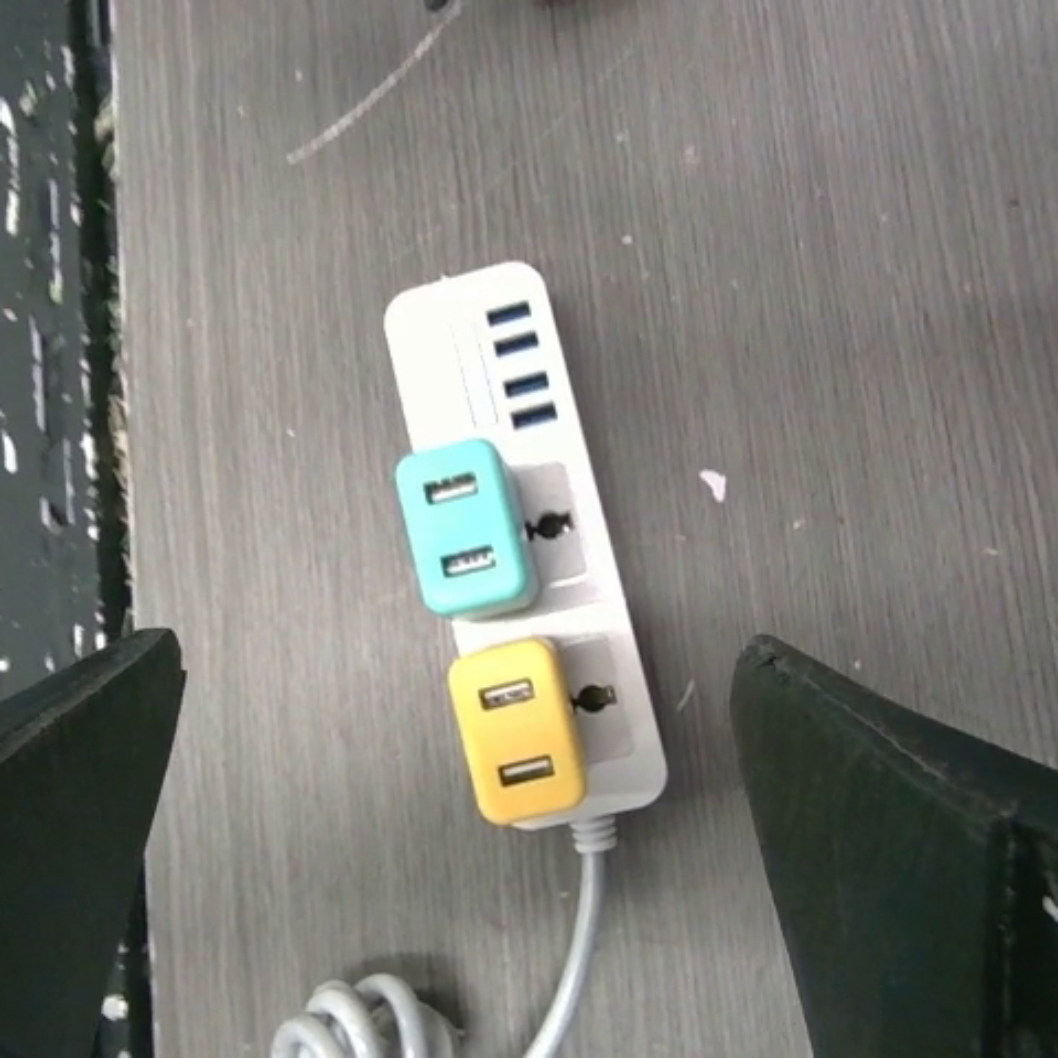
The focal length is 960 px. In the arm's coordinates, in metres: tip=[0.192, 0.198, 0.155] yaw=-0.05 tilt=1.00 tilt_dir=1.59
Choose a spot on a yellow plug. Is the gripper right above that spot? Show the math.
Yellow plug: at (516, 730)
Spot straight below the gripper: (486, 657)
Gap right in the picture ~ 0.007 m
Gap up in the picture ~ -0.017 m
Picture right, in the arm's axes = (cos(yaw), sin(yaw)) = (cos(-0.05), sin(-0.05)) = (0.999, -0.050)
Picture up, in the arm's axes = (-sin(yaw), cos(yaw)) = (0.050, 0.999)
Move = gap right * picture right + gap up * picture up = 0.007 * (0.999, -0.050) + (-0.017) * (0.050, 0.999) = (0.006, -0.017) m
New position = tip + move = (0.192, 0.198) + (0.006, -0.017) = (0.198, 0.181) m
Length of the move = sqrt(0.006**2 + (-0.017)**2) = 0.018 m
Lined up (within 0.02 m)? 0.018 < 0.02, so yes
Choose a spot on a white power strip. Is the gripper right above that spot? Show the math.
White power strip: at (541, 397)
Spot straight below the gripper: (486, 657)
Gap right in the picture ~ 0.012 m
Gap up in the picture ~ 0.073 m
Picture right, in the arm's axes = (cos(yaw), sin(yaw)) = (cos(-0.05), sin(-0.05)) = (0.999, -0.050)
Picture up, in the arm's axes = (-sin(yaw), cos(yaw)) = (0.050, 0.999)
Move = gap right * picture right + gap up * picture up = 0.012 * (0.999, -0.050) + 0.073 * (0.050, 0.999) = (0.016, 0.072) m
New position = tip + move = (0.192, 0.198) + (0.016, 0.072) = (0.208, 0.270) m
Length of the move = sqrt(0.016**2 + 0.072**2) = 0.074 m
Lined up (within 0.02 m)? 0.074 >= 0.02, so no
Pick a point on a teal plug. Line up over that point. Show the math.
Teal plug: at (463, 527)
Spot straight below the gripper: (486, 657)
Gap right in the picture ~ -0.004 m
Gap up in the picture ~ 0.030 m
Picture right, in the arm's axes = (cos(yaw), sin(yaw)) = (cos(-0.05), sin(-0.05)) = (0.999, -0.050)
Picture up, in the arm's axes = (-sin(yaw), cos(yaw)) = (0.050, 0.999)
Move = gap right * picture right + gap up * picture up = -0.004 * (0.999, -0.050) + 0.030 * (0.050, 0.999) = (-0.002, 0.030) m
New position = tip + move = (0.192, 0.198) + (-0.002, 0.030) = (0.190, 0.228) m
Length of the move = sqrt((-0.002)**2 + 0.030**2) = 0.030 m
Lined up to begin with (within 0.02 m)? 0.030 >= 0.02, so no
